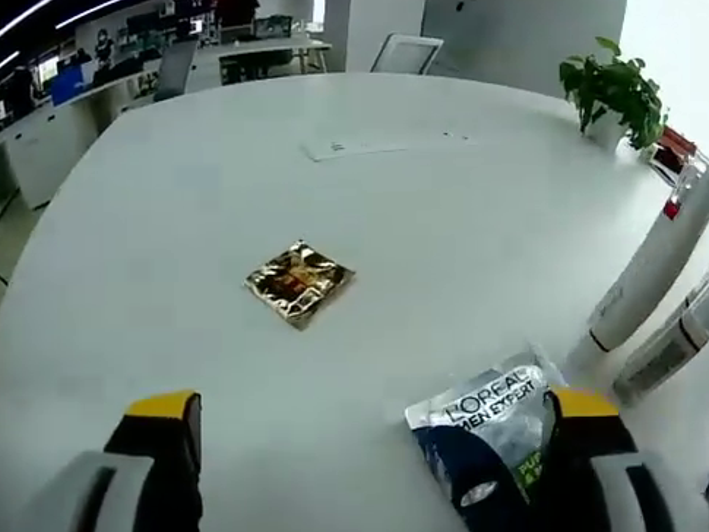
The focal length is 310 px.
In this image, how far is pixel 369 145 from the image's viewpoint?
420mm

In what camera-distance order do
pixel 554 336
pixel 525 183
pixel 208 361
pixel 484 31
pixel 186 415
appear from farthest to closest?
pixel 484 31, pixel 525 183, pixel 554 336, pixel 208 361, pixel 186 415

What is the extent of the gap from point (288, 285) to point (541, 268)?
23.0 centimetres

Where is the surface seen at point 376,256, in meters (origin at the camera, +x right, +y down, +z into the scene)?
(0.018, -0.008, 0.257)

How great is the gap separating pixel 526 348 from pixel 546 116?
2.969 feet

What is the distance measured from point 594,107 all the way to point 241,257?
3.100 ft

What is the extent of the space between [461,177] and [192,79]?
196.7 cm

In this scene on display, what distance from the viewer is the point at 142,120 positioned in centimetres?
55.8

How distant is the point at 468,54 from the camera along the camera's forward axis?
2.40 meters

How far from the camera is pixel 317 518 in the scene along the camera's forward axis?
11.9cm

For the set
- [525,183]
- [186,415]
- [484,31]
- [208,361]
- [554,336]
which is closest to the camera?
[186,415]

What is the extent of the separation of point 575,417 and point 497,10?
10.622ft

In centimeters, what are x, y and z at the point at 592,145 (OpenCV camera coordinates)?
(66.1, -33.3, 61.8)

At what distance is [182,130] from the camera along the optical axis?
0.47 m

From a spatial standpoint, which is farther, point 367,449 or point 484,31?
point 484,31

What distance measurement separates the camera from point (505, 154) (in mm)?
446

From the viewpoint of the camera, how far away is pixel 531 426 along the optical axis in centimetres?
14.9

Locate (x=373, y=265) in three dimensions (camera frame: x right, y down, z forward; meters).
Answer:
(0.015, -0.001, 0.250)

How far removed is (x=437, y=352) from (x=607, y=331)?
12.1 cm

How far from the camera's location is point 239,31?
8.321 feet

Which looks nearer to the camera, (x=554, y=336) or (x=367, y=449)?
(x=367, y=449)

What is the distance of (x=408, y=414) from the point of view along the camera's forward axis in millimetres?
158

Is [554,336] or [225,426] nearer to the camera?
[225,426]
